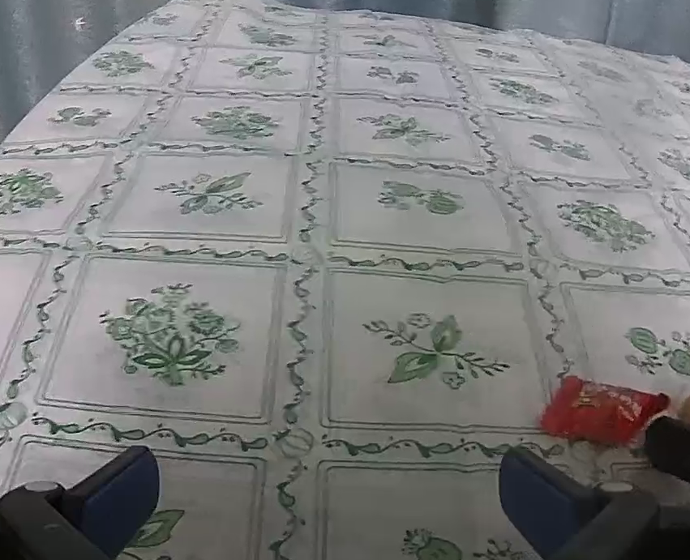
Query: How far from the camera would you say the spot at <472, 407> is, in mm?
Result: Approximately 204 mm.
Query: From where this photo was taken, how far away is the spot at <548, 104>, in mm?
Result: Approximately 412 mm.
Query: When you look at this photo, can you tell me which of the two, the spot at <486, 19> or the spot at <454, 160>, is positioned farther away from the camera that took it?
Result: The spot at <486, 19>.
